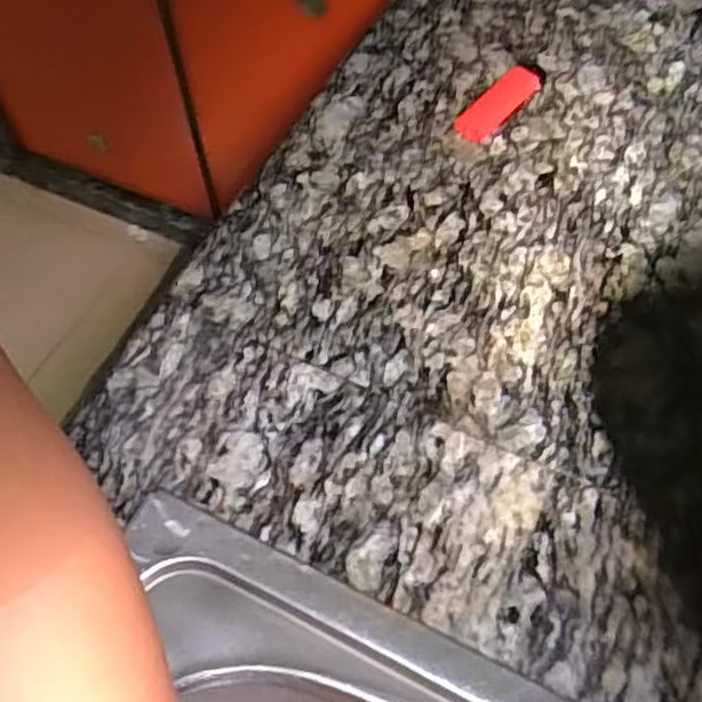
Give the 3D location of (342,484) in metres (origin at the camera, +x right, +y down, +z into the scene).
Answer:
(-0.004, 0.068, 0.420)

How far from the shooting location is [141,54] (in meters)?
1.175

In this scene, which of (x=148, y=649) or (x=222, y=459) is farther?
(x=222, y=459)

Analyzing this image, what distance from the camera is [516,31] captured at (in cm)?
59.1

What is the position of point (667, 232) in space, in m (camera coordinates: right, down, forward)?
(0.192, -0.072, 0.488)

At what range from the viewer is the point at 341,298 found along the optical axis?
47.8 centimetres

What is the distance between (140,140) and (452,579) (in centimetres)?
111.1

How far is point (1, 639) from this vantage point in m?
0.230

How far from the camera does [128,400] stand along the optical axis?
45.0 cm

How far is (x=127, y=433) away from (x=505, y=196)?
269mm

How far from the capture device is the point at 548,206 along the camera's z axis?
50.5 cm

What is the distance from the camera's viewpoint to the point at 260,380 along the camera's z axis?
17.86 inches

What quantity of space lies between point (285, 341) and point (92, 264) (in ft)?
3.813

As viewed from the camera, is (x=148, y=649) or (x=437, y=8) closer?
(x=148, y=649)

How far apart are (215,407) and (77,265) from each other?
1189 millimetres

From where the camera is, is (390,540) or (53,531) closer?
(53,531)

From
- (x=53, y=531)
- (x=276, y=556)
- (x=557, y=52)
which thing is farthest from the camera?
(x=557, y=52)

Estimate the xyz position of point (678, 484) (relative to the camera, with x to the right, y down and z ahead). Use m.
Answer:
(0.165, 0.067, 0.407)

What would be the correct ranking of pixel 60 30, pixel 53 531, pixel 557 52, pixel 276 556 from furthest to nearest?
pixel 60 30, pixel 557 52, pixel 276 556, pixel 53 531

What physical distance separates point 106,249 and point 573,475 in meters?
1.261

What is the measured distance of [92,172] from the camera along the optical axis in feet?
4.674

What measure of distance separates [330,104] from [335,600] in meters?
0.337

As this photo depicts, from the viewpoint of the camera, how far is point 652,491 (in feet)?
1.340
